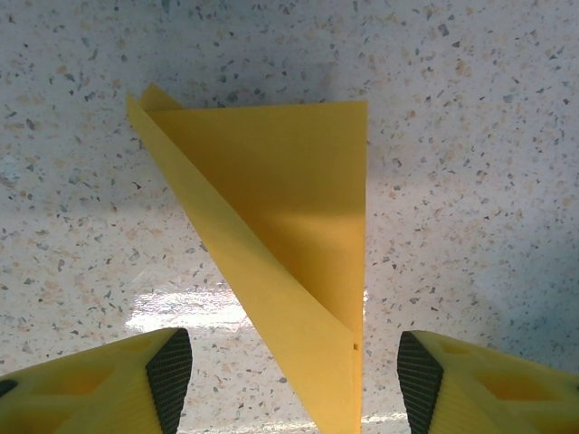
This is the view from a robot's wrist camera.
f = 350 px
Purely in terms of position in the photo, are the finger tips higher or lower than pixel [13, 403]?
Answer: higher
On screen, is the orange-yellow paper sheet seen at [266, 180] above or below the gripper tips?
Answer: above
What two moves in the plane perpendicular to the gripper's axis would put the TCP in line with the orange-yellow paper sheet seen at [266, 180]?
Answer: 0.4 in to the left and 1.0 in up
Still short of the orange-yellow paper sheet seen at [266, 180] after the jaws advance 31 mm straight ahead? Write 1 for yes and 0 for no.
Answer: 1
